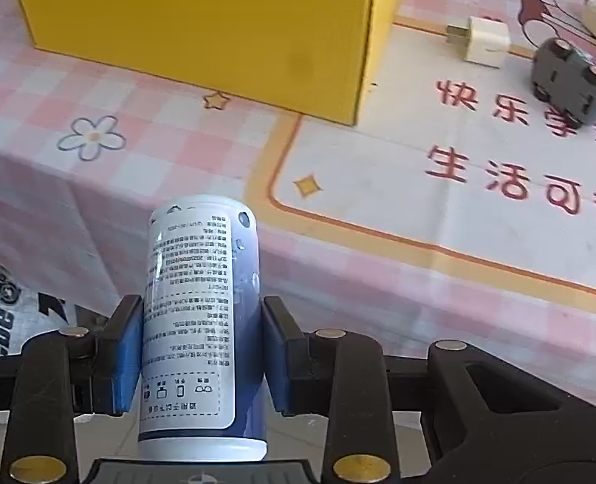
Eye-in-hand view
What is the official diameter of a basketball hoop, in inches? 18 inches
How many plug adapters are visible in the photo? Only one
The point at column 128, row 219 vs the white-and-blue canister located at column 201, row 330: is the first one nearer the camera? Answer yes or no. No.
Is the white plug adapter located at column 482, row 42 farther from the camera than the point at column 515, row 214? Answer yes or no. Yes.
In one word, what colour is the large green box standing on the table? Yellow
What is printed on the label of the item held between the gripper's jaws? Small text and icons
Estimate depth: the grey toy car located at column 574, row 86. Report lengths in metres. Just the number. 0.311
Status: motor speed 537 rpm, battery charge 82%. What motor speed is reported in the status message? 537 rpm
